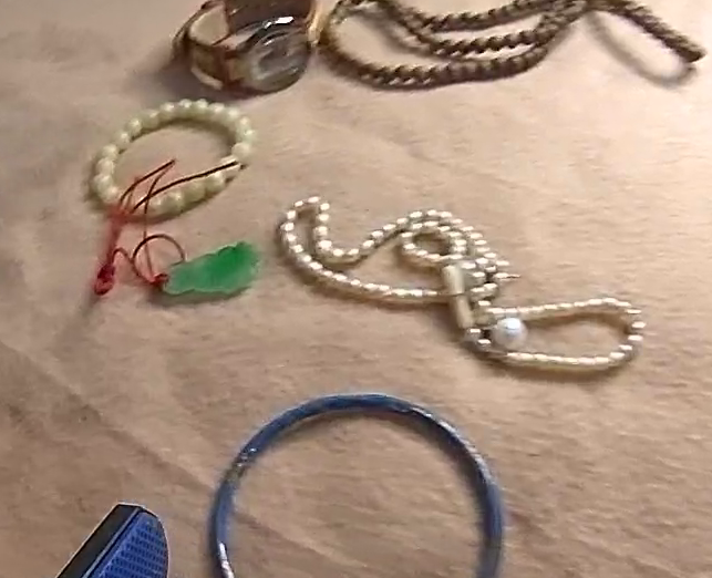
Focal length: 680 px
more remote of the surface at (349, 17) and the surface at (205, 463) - the surface at (349, 17)
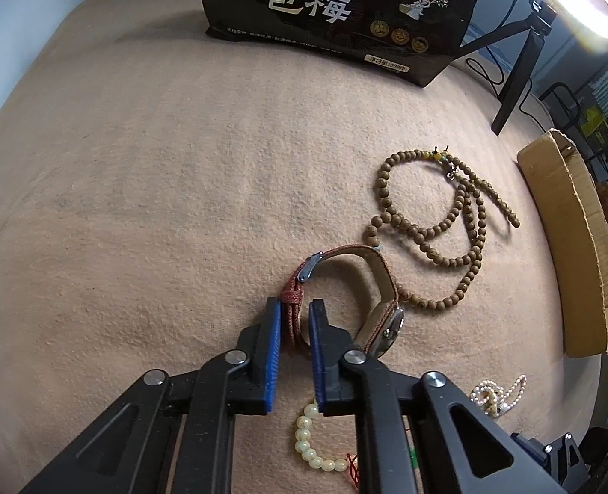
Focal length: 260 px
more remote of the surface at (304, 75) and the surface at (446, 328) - the surface at (304, 75)
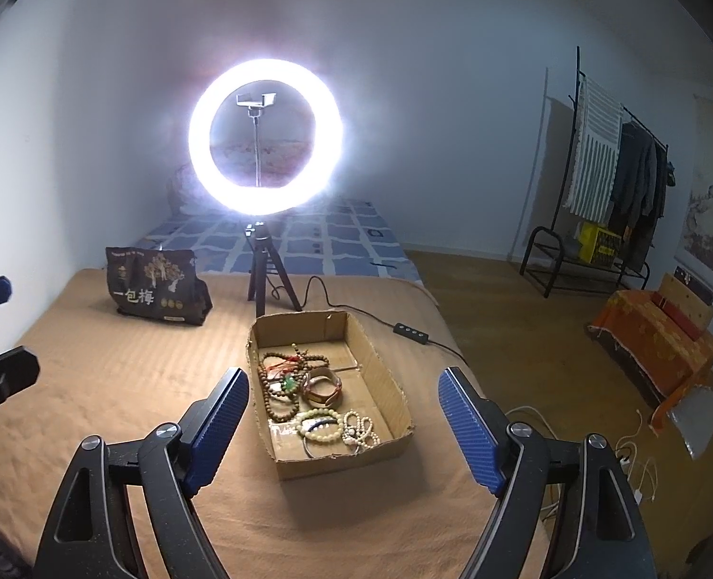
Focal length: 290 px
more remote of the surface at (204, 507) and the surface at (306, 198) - the surface at (306, 198)
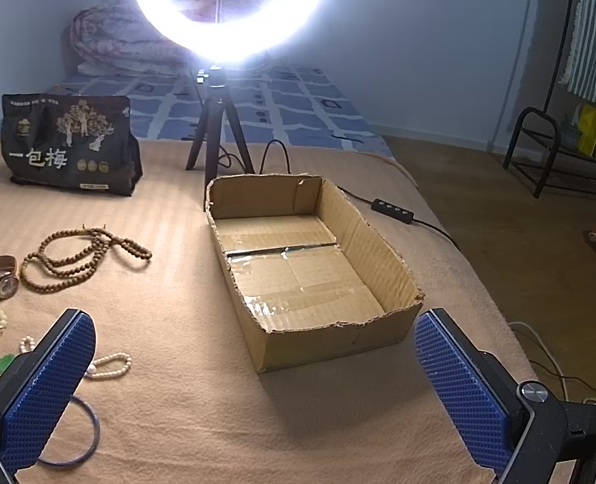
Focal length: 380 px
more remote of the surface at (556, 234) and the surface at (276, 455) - the surface at (556, 234)
